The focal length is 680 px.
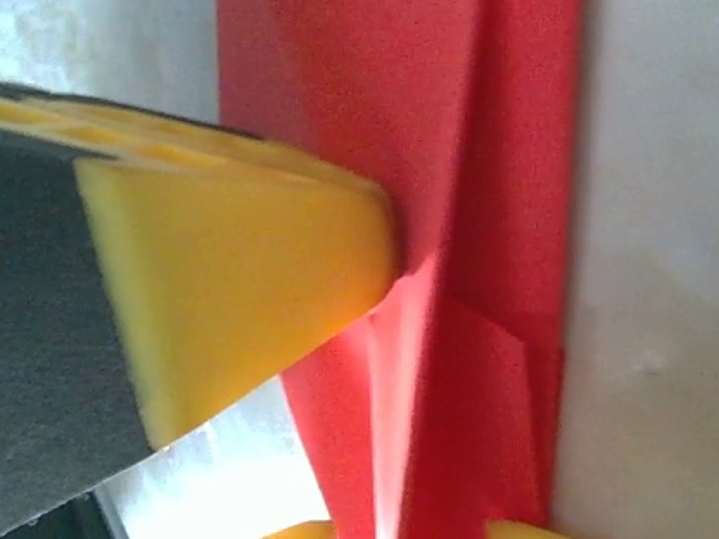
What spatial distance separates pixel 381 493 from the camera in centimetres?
11.3

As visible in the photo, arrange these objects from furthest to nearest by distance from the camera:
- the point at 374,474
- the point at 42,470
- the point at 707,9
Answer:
the point at 374,474 → the point at 42,470 → the point at 707,9

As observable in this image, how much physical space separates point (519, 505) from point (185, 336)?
50mm

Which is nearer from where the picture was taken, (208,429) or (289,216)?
(289,216)

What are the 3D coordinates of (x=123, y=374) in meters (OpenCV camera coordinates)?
(-0.028, 0.012, 0.081)

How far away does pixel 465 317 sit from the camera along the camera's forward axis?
0.303 feet

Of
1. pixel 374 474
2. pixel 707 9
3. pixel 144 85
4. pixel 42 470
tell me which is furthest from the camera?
pixel 144 85

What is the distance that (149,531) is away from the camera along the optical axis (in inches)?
10.76

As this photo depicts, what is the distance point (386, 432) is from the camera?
0.11 metres

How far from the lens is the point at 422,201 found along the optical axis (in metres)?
0.10

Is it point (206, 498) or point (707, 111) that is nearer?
point (707, 111)

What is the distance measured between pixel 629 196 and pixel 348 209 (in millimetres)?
36

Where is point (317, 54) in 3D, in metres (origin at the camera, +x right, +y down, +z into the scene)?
(-0.007, -0.036, 0.116)

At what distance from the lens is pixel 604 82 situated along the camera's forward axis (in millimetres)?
73

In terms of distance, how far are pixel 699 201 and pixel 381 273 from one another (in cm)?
4.3

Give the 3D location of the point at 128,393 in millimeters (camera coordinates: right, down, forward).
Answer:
(-27, 15, 82)

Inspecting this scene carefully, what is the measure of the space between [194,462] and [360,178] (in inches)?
5.51

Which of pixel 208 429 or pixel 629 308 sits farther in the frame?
pixel 208 429

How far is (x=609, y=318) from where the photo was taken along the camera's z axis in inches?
3.03

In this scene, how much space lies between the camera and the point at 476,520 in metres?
0.10

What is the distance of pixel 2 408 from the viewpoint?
84 millimetres

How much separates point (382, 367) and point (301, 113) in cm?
4.8

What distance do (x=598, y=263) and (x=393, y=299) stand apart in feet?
0.11
